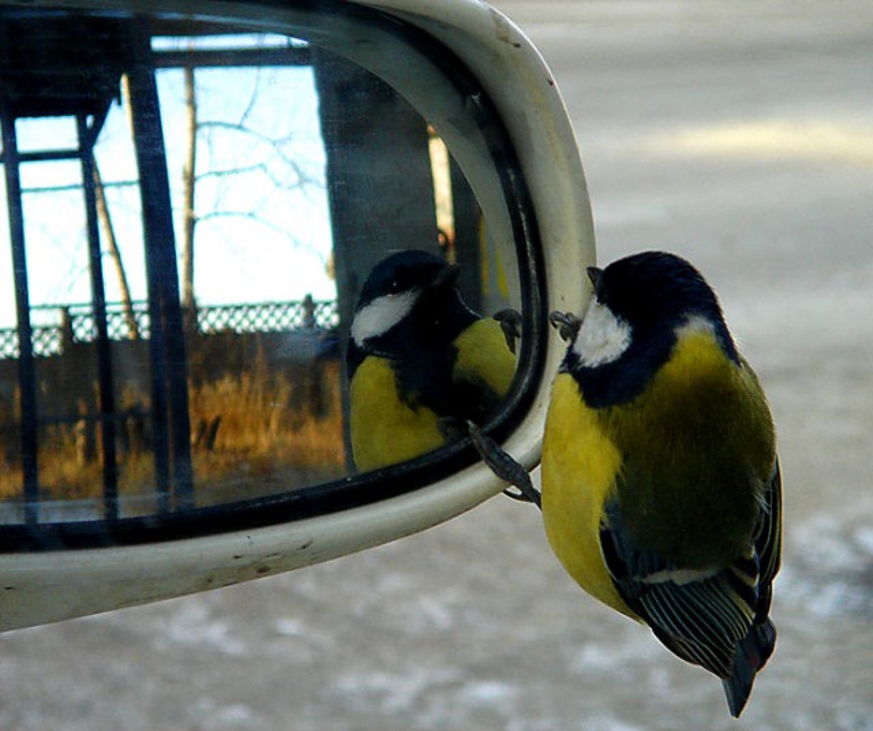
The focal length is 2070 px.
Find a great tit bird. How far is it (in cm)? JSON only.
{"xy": [664, 468], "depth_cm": 55.2}
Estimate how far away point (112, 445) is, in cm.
45.5
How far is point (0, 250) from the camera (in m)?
0.433
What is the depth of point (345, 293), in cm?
47.4
